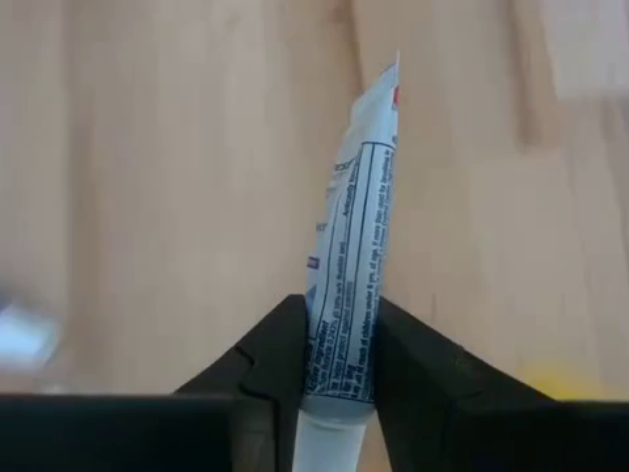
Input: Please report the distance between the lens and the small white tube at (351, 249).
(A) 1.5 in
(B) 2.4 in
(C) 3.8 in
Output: C
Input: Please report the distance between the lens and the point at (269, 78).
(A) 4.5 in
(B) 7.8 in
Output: B
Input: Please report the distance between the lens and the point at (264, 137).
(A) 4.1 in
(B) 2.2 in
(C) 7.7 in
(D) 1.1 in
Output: C
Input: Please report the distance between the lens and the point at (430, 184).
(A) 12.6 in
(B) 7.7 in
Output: B
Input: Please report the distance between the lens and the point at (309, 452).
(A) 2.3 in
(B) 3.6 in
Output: B
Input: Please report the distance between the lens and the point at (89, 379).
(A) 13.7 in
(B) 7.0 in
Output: B
